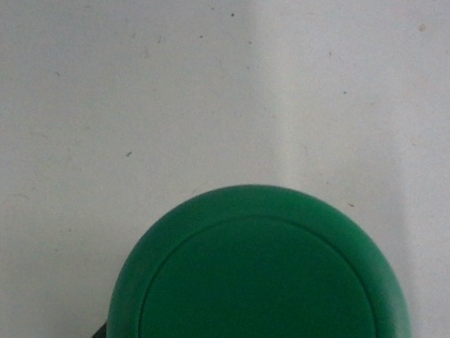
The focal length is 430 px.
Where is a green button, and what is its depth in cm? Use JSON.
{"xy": [260, 327], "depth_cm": 6.5}
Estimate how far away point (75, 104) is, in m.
0.141
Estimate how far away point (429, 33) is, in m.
0.136
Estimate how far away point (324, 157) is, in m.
0.132
